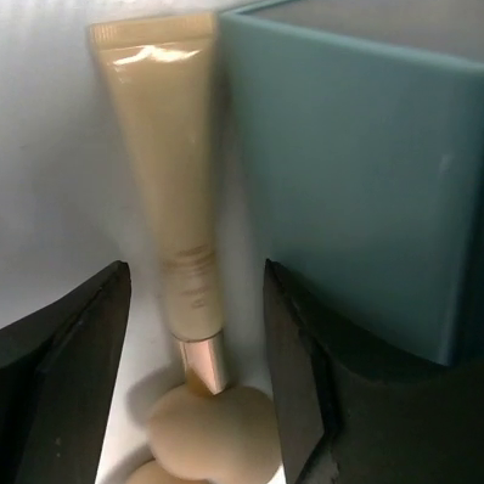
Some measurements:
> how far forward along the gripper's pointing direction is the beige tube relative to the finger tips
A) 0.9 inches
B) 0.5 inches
A) 0.9 inches
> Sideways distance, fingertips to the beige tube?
0.3 inches to the left
